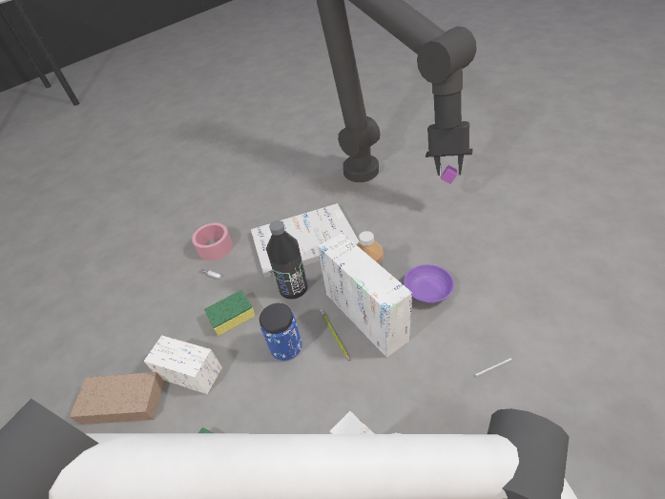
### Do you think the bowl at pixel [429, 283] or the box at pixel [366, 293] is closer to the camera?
the box

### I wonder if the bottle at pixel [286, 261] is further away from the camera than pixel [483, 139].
No.

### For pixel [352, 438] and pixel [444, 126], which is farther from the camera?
It would be pixel [444, 126].

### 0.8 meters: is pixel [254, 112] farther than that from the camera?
Yes.

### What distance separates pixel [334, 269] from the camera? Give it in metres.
It's roughly 0.797 meters from the lens.

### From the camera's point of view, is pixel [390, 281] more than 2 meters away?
No.

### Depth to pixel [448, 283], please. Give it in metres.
Somewhere near 0.891 meters.

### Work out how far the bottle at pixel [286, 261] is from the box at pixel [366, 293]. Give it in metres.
It's about 0.202 meters.

